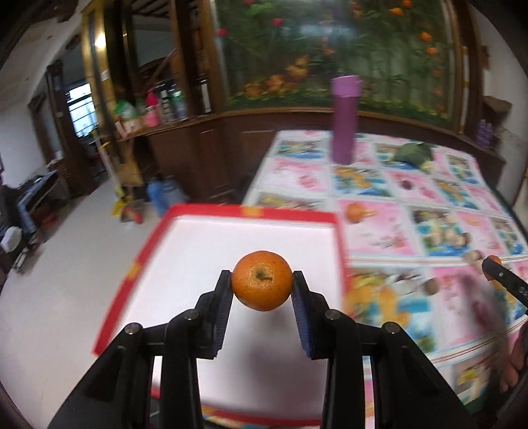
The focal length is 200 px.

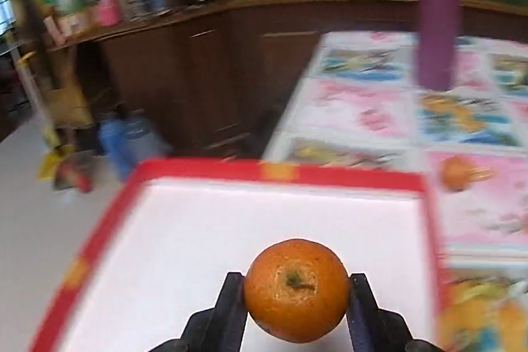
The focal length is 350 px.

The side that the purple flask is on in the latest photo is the right.
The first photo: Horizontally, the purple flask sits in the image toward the right.
